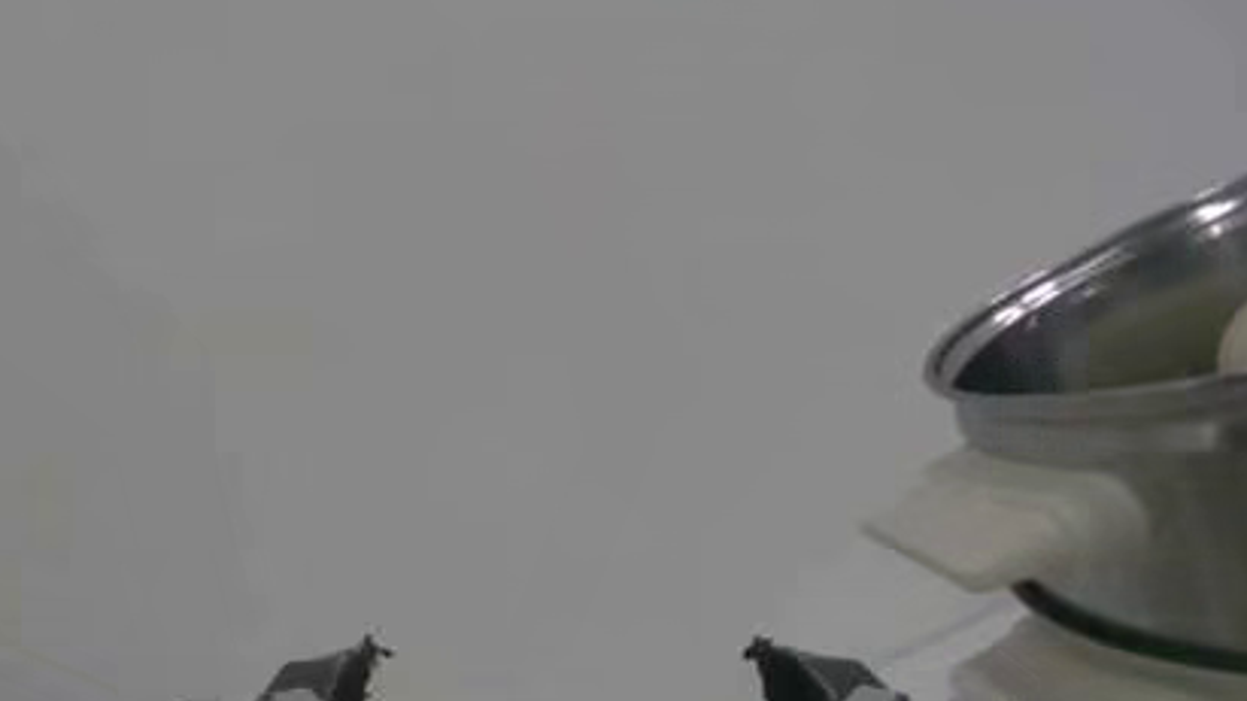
longest side of the white handle at (1002, 523) (centimetres): 6.9
viewer distance to the white handle at (1002, 523) (centimetres): 26.3
